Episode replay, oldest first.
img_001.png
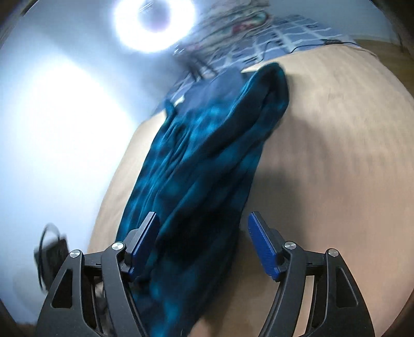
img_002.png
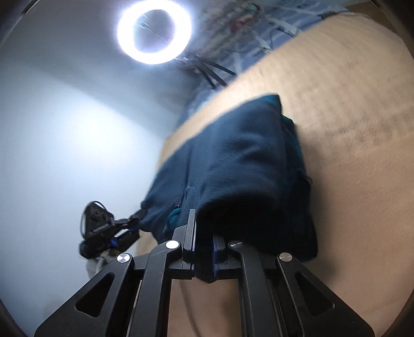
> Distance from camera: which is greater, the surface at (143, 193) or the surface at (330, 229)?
surface at (143, 193)
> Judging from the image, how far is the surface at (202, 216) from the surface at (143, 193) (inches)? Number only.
23.2
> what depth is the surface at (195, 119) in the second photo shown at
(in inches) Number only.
21.3
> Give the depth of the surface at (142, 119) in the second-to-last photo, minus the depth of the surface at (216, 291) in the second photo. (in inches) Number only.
20.7
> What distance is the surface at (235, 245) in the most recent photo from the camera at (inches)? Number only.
2.8
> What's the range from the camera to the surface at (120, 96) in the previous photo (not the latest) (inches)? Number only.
24.5
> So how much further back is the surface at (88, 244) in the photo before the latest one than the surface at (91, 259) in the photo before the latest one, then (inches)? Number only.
16.2
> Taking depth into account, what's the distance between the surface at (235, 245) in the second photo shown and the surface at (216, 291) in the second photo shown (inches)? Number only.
7.6
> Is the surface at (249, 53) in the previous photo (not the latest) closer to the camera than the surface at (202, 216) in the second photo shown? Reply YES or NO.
NO
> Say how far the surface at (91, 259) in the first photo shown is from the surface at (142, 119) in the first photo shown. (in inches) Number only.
30.0
